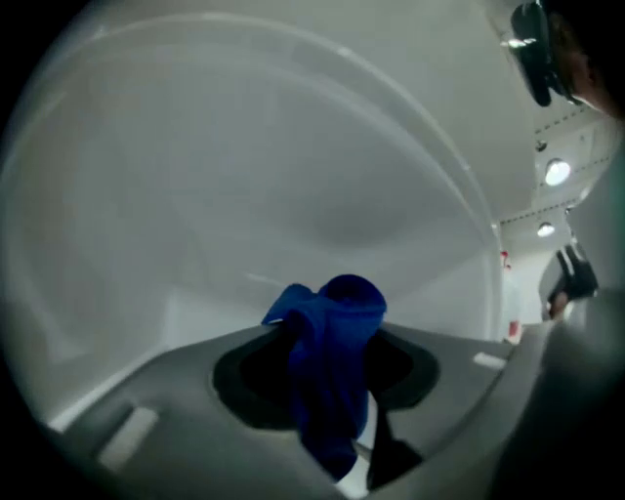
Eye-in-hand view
<question>How far back from the lens is pixel (253, 352)?</question>
<answer>0.062 m</answer>
<question>What is the distance between the camera and pixel (407, 353)?</question>
<answer>0.058 m</answer>
<question>how far apart pixel (253, 352) and pixel (407, 353)</question>
<answer>0.077 m</answer>
